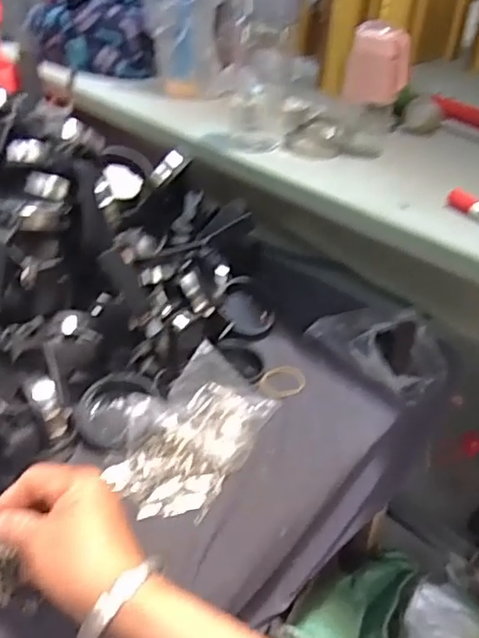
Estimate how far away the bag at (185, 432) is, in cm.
54.8
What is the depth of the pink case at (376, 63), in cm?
72.4
